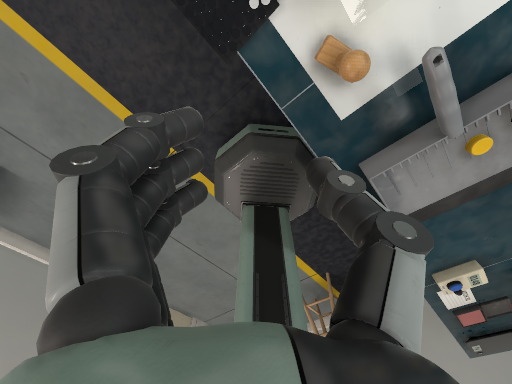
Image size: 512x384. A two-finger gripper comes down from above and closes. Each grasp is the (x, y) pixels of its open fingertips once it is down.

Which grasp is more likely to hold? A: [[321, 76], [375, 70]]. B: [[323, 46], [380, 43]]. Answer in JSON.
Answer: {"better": "A", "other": "slips"}

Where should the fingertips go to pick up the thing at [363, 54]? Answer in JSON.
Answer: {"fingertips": [[336, 87], [363, 37]]}

